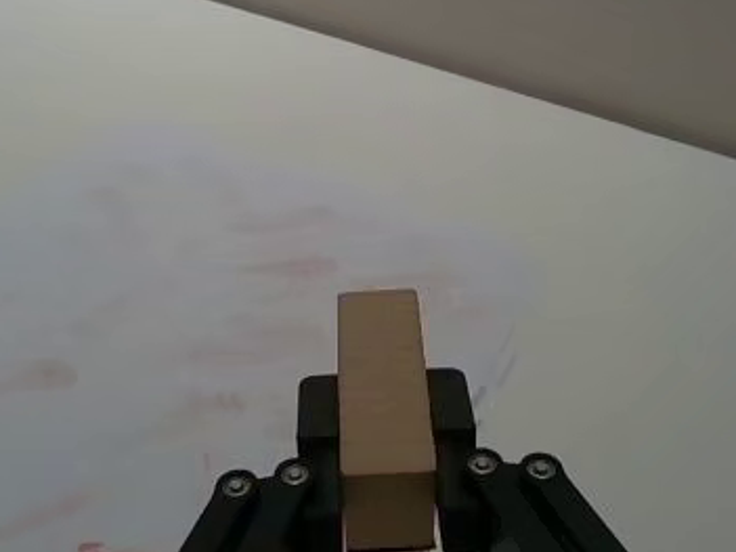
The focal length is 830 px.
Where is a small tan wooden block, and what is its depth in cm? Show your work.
Position in the image: (388, 458)
Endpoints: (383, 290), (390, 550)
Apparent size = √((390 - 383)² + (550 - 290)²) = 260 px
Actual size ≈ 5.2 cm
Distance = focal length · actual size / apparent size = 830 · 5.2 / 260 = 16.6 cm
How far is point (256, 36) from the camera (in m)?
0.469
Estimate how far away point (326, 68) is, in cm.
44.7
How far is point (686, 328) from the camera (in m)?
0.310
